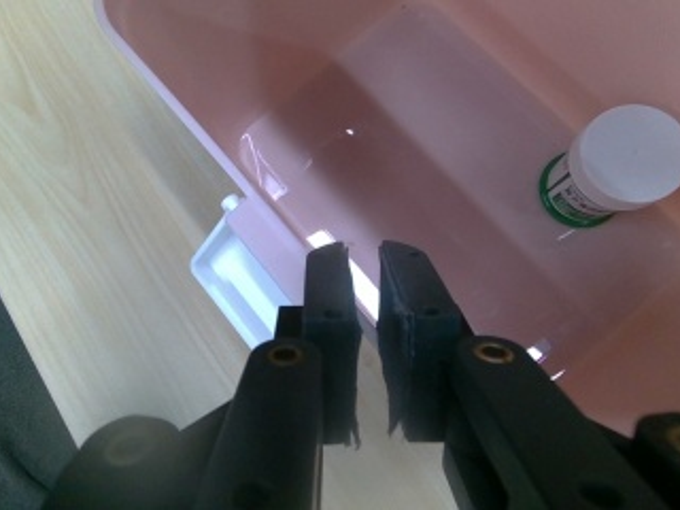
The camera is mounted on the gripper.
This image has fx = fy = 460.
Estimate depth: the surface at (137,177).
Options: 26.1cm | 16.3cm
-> 26.1cm
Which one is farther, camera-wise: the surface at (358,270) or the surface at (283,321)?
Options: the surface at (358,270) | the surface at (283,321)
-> the surface at (358,270)
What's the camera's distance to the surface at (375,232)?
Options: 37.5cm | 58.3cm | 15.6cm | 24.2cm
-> 24.2cm
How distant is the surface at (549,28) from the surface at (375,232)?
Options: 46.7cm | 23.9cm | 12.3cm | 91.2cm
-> 12.3cm
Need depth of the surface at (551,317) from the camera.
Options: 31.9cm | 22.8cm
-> 22.8cm
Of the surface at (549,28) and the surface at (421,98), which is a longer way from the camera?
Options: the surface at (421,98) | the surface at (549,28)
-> the surface at (421,98)
